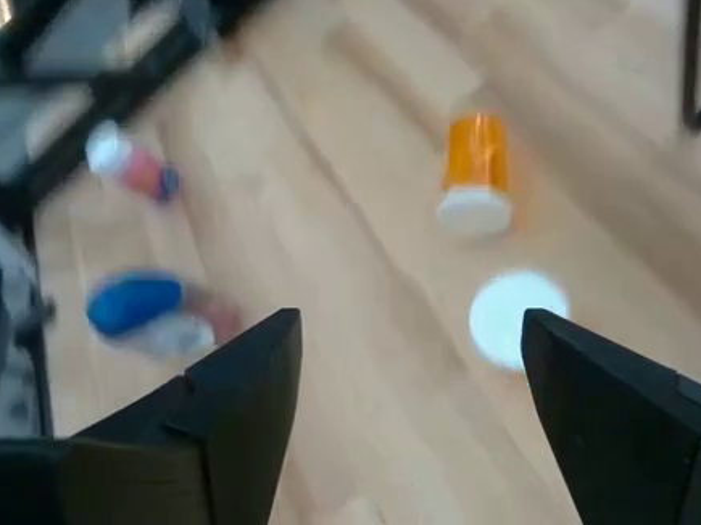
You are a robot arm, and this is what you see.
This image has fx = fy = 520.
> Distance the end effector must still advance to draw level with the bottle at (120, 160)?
13.9 in
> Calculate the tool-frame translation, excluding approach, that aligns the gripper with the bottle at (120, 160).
Left: 9.0 in, down: 1.5 in
